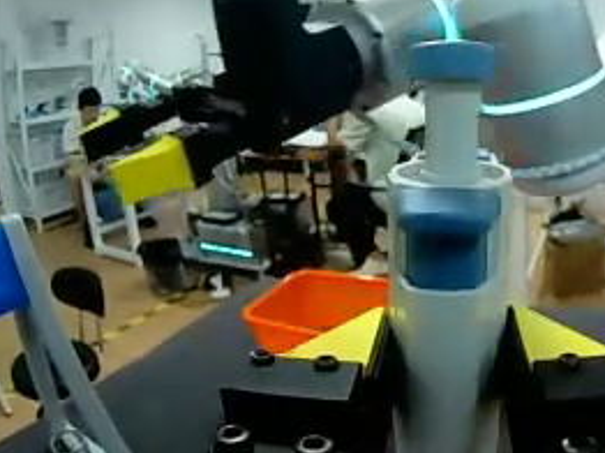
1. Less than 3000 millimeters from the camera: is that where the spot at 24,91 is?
no
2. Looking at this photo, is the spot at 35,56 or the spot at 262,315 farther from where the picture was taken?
the spot at 35,56
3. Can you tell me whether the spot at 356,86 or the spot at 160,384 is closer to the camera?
the spot at 356,86
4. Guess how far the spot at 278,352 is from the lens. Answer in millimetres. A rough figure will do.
594 millimeters
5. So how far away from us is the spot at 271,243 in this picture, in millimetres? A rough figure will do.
2866 millimeters
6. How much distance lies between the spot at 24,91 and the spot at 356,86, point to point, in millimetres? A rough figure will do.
4775 millimeters
